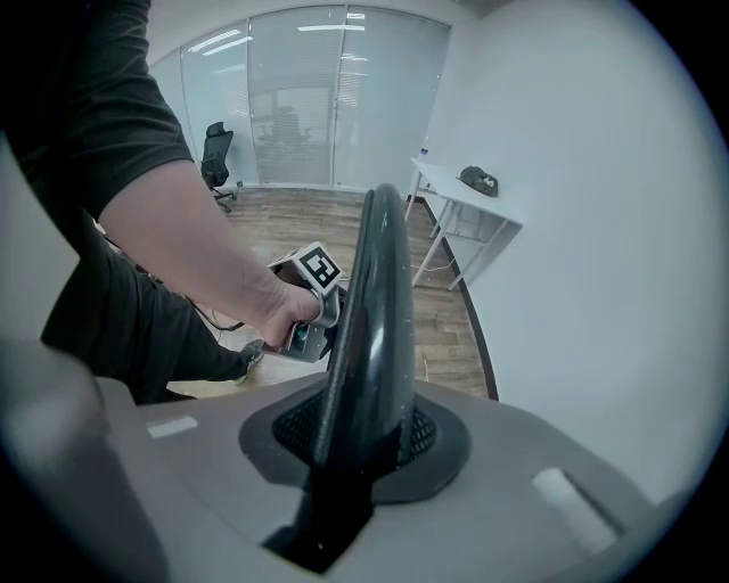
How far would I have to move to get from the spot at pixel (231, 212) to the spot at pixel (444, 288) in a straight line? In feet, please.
8.9
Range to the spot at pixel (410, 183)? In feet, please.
7.7
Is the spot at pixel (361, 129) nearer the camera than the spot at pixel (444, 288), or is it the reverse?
spot at pixel (444, 288)
